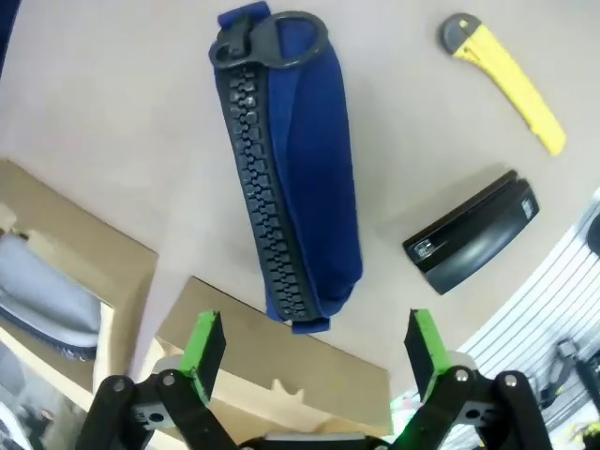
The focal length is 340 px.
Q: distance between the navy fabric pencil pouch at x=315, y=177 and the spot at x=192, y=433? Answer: 0.166 meters.
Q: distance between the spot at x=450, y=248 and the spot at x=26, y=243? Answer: 0.356 meters.
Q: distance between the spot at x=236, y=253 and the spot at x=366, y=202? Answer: 0.123 meters.
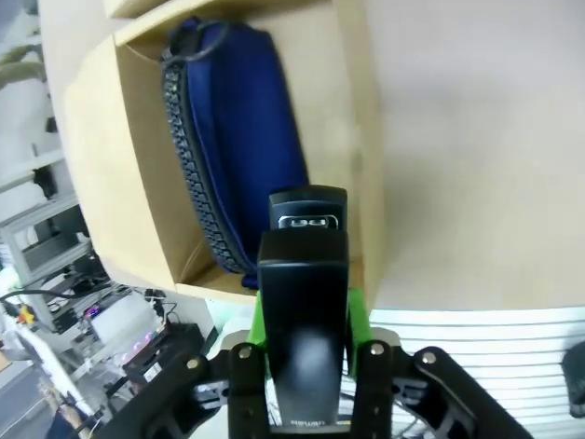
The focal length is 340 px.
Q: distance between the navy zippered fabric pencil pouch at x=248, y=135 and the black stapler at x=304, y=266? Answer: 0.174 meters.
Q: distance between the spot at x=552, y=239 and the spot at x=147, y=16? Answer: 0.367 meters.
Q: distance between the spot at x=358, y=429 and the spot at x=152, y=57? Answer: 0.305 meters.
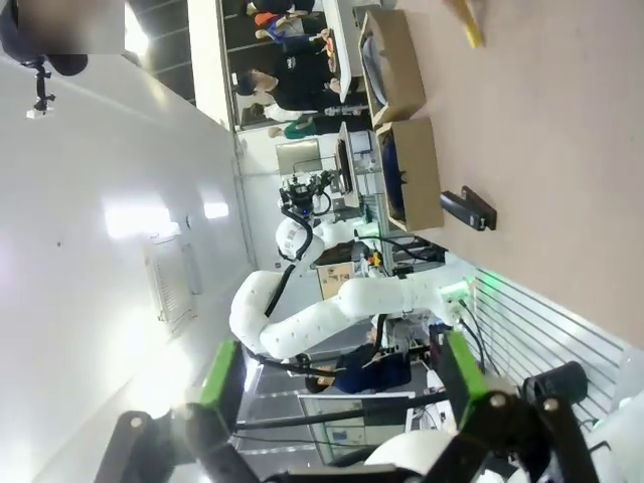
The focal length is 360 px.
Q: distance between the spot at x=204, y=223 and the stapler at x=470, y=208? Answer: 4.043 meters.
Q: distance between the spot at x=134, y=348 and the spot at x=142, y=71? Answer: 2.626 meters.
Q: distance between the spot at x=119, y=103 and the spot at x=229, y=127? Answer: 2.979 meters.
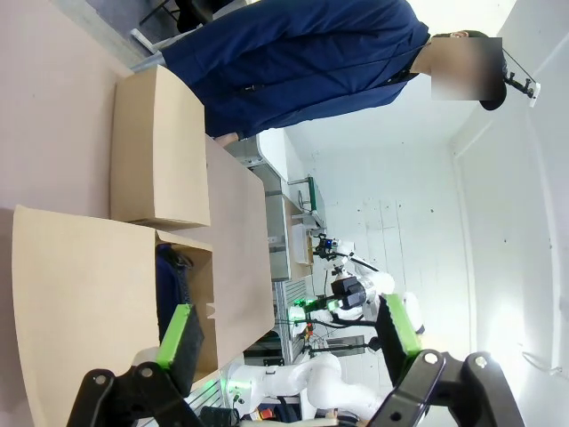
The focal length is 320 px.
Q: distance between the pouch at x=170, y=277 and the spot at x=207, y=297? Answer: 0.142 meters.
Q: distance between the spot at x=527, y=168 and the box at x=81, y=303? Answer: 2.963 meters.
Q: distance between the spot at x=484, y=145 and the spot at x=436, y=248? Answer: 1.315 meters.
